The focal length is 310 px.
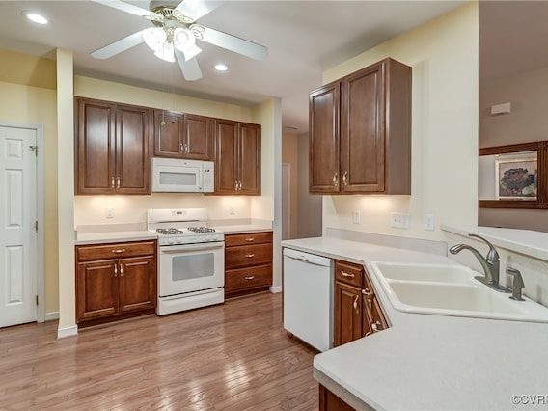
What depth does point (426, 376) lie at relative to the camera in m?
0.76

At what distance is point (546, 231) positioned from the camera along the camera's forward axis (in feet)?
11.1

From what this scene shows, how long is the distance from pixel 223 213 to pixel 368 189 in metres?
2.57

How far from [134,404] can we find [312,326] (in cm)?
139

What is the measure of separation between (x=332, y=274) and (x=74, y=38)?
9.61 feet

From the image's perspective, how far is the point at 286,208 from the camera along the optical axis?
6711 millimetres

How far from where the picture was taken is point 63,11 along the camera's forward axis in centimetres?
218

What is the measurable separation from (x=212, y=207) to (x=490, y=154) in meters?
3.65

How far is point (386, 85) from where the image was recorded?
232 cm

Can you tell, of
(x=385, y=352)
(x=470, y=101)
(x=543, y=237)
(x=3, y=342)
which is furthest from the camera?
(x=3, y=342)

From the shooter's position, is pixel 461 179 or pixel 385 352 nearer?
pixel 385 352

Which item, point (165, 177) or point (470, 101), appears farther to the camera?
point (165, 177)

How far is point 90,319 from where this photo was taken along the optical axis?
120 inches

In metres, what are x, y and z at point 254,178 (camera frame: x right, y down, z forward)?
(-0.30, -0.40, 4.45)

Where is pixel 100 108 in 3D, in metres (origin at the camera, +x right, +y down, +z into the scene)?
(-1.88, -1.05, 3.23)

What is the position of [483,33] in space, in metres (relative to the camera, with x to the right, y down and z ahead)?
(1.80, -1.48, 2.70)

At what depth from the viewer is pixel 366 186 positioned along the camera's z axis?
2486 mm

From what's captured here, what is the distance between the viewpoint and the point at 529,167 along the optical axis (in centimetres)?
350

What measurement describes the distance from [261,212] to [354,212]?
5.87ft

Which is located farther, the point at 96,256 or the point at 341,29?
the point at 96,256

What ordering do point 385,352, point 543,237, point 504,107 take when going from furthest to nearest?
1. point 504,107
2. point 543,237
3. point 385,352

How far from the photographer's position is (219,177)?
13.5 ft

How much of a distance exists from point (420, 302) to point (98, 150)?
10.8 feet
